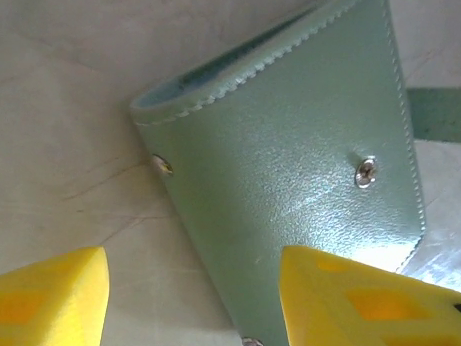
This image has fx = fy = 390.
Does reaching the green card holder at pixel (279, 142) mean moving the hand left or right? Right
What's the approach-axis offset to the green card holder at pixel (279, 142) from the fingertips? 0.018 metres
